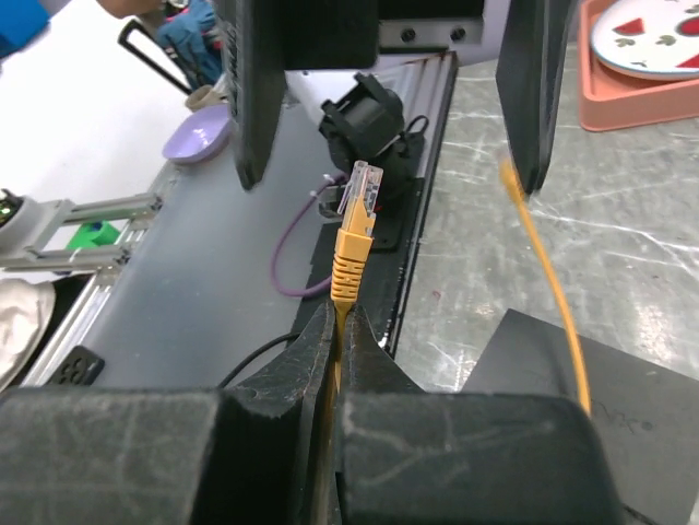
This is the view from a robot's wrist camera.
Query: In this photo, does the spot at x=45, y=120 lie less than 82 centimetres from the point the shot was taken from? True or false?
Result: false
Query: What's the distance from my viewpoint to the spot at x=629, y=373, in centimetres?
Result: 31.0 centimetres
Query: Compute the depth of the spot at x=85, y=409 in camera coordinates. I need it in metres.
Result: 0.033 metres
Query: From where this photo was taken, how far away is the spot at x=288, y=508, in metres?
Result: 0.062 metres
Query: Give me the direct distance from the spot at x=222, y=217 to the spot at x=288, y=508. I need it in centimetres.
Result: 66.7 centimetres
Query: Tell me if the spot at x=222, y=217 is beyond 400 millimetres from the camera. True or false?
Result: true
